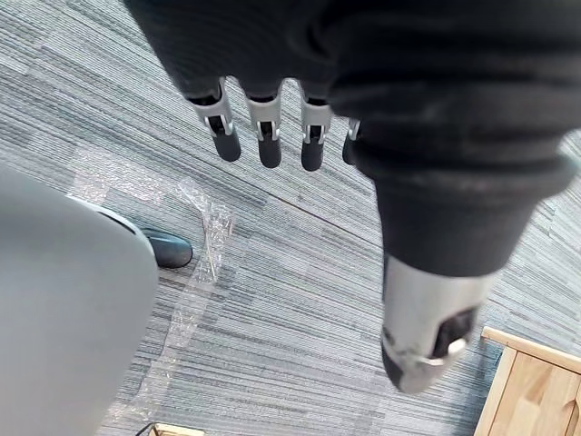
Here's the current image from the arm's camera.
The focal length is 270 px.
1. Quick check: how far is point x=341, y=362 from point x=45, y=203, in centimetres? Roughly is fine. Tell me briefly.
The actual distance between point x=341, y=362 and point x=45, y=203 is close to 70 centimetres.
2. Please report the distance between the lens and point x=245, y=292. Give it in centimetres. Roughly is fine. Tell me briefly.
The camera is separated from point x=245, y=292 by 62 centimetres.
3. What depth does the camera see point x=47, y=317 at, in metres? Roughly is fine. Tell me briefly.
Looking through the camera, point x=47, y=317 is about 0.17 metres away.
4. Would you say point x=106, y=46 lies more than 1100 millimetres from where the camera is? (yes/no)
no
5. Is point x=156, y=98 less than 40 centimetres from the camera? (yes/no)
no
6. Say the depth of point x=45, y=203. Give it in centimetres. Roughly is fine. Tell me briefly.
From the lens, point x=45, y=203 is about 17 centimetres away.
